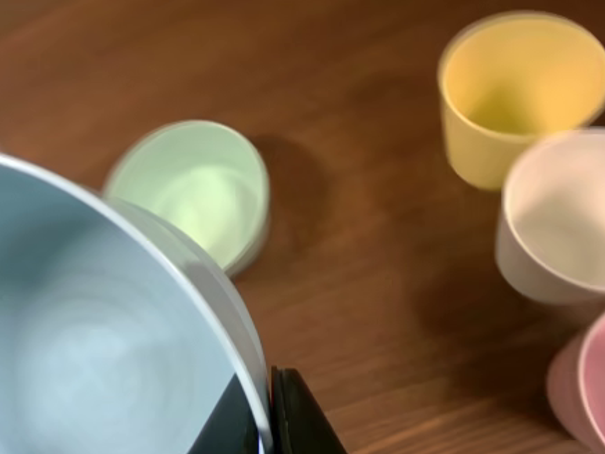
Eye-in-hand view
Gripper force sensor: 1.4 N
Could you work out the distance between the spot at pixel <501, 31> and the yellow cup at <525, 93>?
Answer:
roughly 5.4 centimeters
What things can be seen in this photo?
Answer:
Several pastel cups, a large light blue container, dark gripper tips, a wooden surface
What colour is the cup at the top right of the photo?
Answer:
The cup at the top right is yellow.
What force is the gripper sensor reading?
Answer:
1.4 N
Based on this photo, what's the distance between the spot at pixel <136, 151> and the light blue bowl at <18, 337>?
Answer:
roughly 21.8 centimeters
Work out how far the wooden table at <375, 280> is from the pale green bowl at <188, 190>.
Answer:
roughly 15.9 centimeters
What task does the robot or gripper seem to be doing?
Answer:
It seems to be holding a container by its rim and moving it among the other cups.
